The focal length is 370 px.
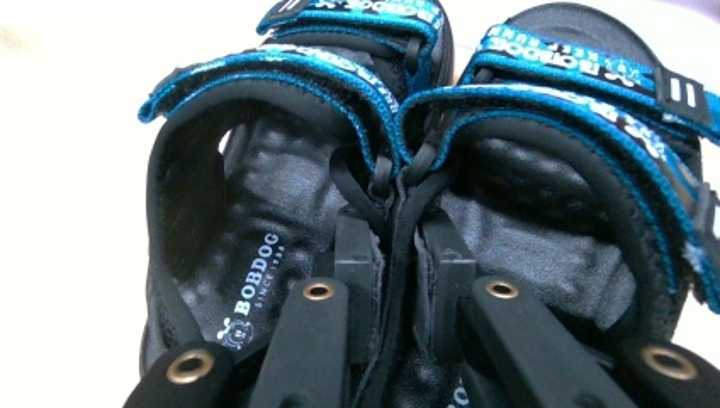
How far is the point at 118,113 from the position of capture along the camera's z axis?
0.238m

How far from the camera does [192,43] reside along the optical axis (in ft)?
0.845

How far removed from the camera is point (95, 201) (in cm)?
21.1

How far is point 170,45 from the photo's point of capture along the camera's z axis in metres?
0.259

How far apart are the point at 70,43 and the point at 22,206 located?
13.3 centimetres

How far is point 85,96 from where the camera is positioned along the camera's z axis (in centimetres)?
24.7

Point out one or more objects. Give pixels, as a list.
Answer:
- sandals (399, 170)

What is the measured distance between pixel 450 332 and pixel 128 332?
0.558 feet

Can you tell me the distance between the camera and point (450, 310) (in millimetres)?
75

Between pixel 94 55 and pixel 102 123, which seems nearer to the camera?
pixel 102 123

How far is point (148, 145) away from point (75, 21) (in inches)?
5.83

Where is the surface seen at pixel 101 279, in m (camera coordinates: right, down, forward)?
(-0.134, 0.040, 0.191)

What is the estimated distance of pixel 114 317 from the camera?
0.596 ft

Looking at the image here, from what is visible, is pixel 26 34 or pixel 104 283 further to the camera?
pixel 26 34

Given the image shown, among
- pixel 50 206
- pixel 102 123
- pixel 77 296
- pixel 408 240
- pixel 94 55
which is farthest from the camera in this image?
pixel 94 55

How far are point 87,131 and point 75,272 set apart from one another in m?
0.095

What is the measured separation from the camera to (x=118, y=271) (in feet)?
0.629

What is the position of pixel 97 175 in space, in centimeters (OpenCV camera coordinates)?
(-15.6, -1.7, 21.8)
